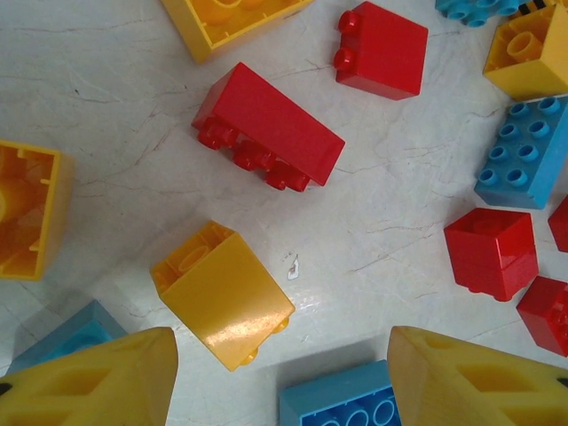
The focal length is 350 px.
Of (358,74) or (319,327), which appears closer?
(358,74)

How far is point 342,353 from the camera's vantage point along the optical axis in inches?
7.08

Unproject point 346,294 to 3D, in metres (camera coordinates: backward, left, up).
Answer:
(-0.177, -0.034, -0.041)

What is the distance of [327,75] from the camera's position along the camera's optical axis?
15.9 cm

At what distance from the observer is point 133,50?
0.124 meters

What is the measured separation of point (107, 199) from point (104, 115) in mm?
29

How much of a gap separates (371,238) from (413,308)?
0.178ft

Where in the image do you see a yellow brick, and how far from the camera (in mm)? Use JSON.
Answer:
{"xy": [226, 296], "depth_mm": 115}

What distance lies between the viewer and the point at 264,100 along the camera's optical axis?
4.49 inches

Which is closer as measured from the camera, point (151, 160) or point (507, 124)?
point (151, 160)

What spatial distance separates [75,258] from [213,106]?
0.239ft

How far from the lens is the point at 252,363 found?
0.517 ft

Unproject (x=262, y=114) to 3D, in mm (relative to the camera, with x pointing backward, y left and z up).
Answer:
(-114, 5, 33)

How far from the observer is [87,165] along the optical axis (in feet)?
0.398

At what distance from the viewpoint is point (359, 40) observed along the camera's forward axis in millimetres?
147

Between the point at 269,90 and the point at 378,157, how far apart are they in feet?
0.273

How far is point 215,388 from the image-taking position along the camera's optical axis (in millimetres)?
151

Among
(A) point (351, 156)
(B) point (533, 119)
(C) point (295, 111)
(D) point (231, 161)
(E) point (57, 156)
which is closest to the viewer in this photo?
(E) point (57, 156)
